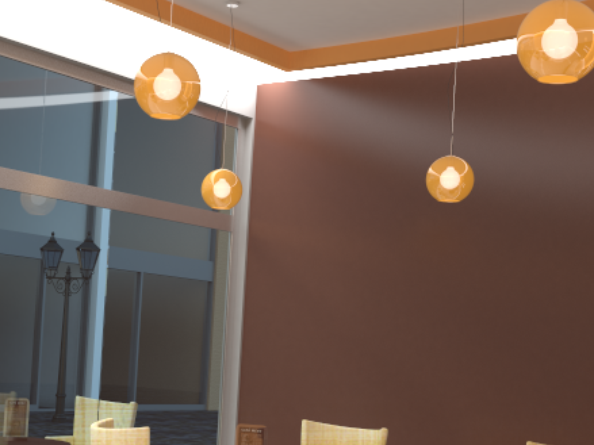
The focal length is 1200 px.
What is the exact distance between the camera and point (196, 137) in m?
9.96

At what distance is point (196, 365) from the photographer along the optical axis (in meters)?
9.91

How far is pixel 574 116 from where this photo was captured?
8.78 m

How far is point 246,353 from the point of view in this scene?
1026 cm

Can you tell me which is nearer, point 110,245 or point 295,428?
point 110,245

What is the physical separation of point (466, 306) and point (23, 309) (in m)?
3.30

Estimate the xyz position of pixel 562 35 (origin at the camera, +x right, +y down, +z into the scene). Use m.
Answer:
(0.90, -0.63, 4.23)

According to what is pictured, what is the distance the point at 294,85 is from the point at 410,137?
125cm

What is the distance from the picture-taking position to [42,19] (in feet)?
27.5

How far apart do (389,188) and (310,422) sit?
7.06 ft

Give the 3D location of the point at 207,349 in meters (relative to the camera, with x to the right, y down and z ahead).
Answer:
(-0.75, 1.07, 10.03)

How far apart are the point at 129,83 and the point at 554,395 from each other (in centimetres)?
393

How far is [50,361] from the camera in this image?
849 centimetres

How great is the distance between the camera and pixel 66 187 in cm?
866

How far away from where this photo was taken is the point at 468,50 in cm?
943

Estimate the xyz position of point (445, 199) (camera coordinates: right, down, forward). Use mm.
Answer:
(943, -141, 7770)

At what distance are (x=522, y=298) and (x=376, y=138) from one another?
1.84 meters

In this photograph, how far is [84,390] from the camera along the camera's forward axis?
877 cm

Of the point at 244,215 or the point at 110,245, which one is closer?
the point at 110,245

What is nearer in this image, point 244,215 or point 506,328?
point 506,328

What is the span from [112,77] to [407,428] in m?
3.51
